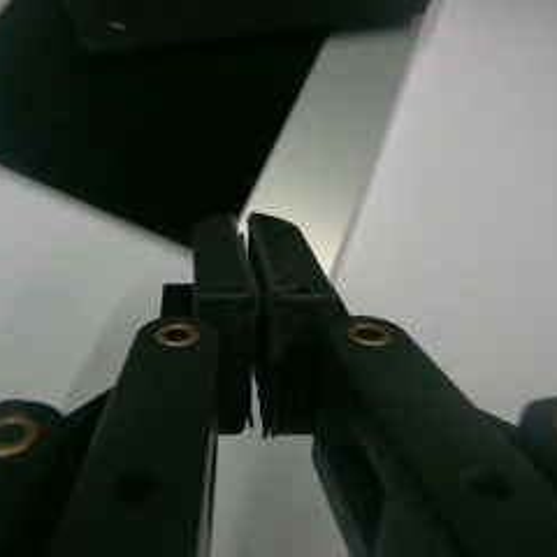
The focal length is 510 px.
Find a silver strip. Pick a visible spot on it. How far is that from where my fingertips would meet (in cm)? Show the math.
Where the fingertips would meet: pixel (231, 256), depth ≈ 10.8 cm
Silver strip: pixel (344, 149), depth ≈ 16.3 cm
Forward = object depth − fingertip depth = 16.3 − 10.8 = 5.5 cm
Right of the fingertips ≈ 3.9 cm
Down from the fingertips ≈ -3.7 cm
Straight-line distance = √(forward² + right² + down²) = √(5.5² + 3.9² + (-3.7)²) = 7.7 cm
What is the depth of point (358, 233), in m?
0.151
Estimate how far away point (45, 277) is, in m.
0.135
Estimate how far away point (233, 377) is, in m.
0.081
